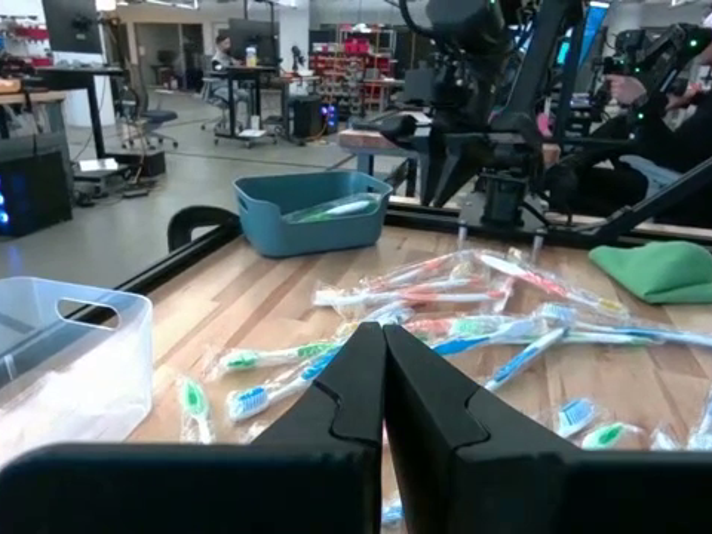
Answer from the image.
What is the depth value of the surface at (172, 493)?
1.3 in

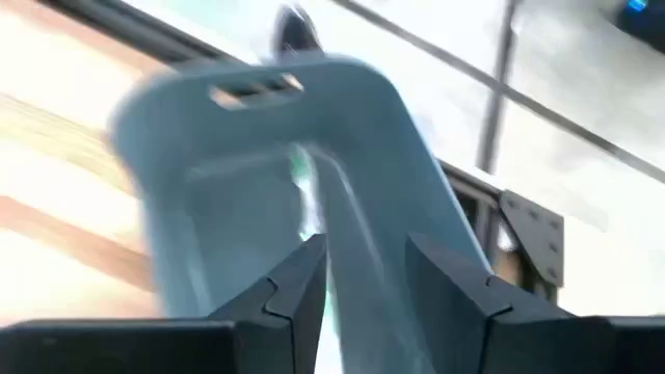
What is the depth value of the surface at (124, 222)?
7.7 in

